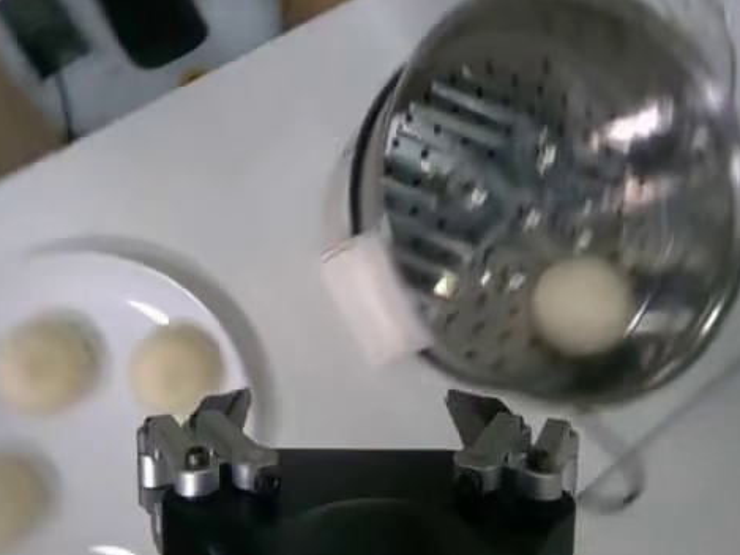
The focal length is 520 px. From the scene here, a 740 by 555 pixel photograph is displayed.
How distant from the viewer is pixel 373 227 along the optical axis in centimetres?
36.2

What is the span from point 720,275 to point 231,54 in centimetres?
95.1

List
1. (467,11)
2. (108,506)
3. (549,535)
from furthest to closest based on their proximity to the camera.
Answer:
(108,506) → (467,11) → (549,535)

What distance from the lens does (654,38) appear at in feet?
1.354

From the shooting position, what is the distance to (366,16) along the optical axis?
22.66 inches

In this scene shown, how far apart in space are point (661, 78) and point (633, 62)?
0.025 metres

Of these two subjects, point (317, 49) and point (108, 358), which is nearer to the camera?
point (108, 358)

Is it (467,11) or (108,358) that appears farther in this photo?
(108,358)

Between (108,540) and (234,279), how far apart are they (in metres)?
0.268

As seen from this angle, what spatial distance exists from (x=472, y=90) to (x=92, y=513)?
50.1 cm

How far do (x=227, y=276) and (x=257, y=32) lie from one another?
2.504 feet

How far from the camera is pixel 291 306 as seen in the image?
1.729ft

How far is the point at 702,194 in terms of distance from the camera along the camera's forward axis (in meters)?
0.441

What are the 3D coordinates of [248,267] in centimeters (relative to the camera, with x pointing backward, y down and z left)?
(-51.8, -1.0, 12.3)

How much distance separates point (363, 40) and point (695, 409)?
22.50 inches

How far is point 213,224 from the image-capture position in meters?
0.511

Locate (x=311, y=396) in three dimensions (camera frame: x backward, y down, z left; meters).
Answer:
(-0.527, 0.121, 0.060)

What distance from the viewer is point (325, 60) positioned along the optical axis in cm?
55.8

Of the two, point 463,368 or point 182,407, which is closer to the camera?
point 463,368

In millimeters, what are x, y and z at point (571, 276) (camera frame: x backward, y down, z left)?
(-412, -1, -153)

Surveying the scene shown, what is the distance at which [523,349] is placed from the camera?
1.387 ft

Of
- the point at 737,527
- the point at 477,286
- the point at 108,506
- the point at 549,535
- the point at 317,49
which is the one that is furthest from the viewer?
the point at 737,527

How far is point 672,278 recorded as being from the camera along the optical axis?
0.440 metres
